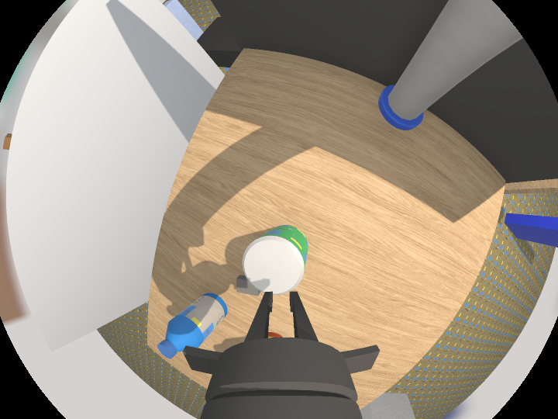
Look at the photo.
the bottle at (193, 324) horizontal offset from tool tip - Left: 0.142 m.
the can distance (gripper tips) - 0.055 m.
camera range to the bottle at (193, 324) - 0.240 m.
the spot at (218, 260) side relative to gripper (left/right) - Left.
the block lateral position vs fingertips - Left: 0.062 m.
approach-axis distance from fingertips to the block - 0.149 m.
